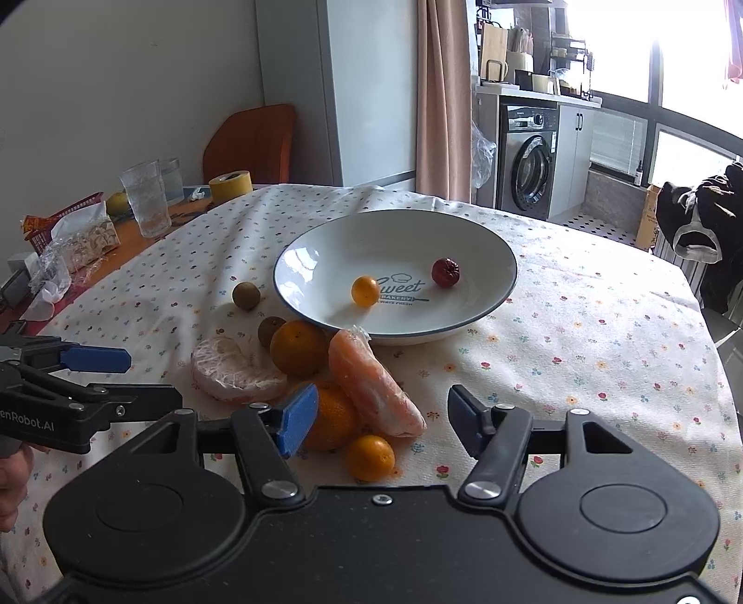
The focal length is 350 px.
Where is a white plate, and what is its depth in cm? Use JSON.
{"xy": [395, 246], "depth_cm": 35.6}
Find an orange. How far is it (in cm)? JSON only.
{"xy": [370, 456], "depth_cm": 16.4}
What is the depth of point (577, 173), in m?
2.054
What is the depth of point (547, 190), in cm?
184.7
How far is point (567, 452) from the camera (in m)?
0.065
